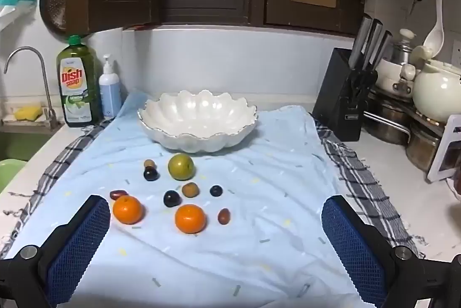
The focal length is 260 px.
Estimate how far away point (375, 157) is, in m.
0.55
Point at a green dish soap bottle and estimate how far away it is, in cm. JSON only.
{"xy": [78, 90], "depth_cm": 61.6}
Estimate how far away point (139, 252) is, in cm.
30.4
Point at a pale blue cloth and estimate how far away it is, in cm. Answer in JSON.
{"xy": [269, 271], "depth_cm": 28.3}
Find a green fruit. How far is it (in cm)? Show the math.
Pixel: (181, 166)
Opposite edges: (181, 153), (181, 180)
Apparent span = 180 - 153 = 27 px
Actual span: about 4.8 cm
Depth = focal length * actual span / apparent span = 260 * 4.8 / 27 = 46.2 cm
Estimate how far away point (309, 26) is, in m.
0.75
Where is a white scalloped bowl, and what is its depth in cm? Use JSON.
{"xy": [190, 123], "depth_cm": 68.8}
